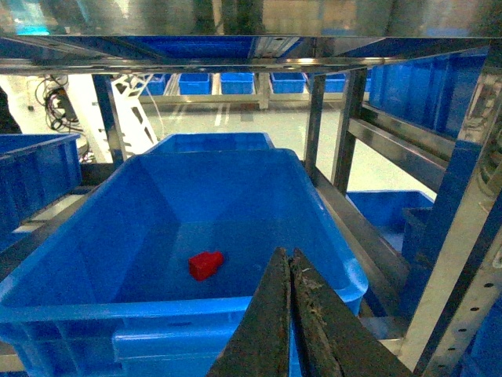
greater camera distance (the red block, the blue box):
the red block
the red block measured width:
4.3 cm
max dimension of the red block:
6.4 cm
